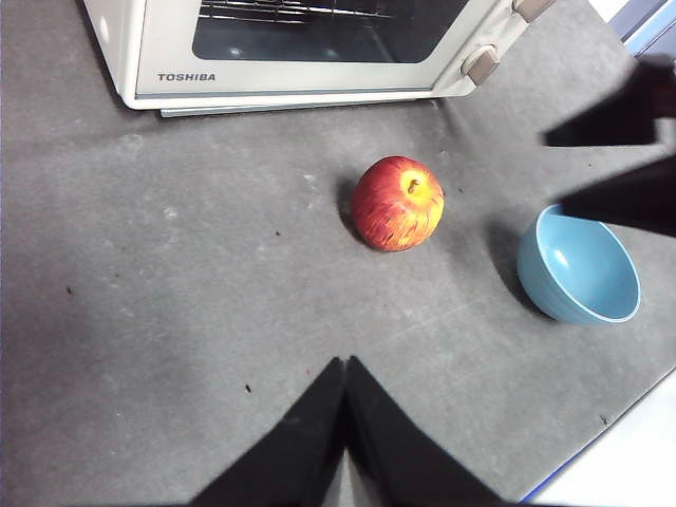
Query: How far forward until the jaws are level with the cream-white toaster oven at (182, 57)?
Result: 24.9 cm
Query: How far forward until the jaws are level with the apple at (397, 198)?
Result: 25.6 cm
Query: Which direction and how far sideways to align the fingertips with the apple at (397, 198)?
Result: right 3.9 cm
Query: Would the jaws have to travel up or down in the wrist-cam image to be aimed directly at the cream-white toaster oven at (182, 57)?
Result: up
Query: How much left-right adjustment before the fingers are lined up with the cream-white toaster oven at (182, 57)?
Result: left 11.2 cm
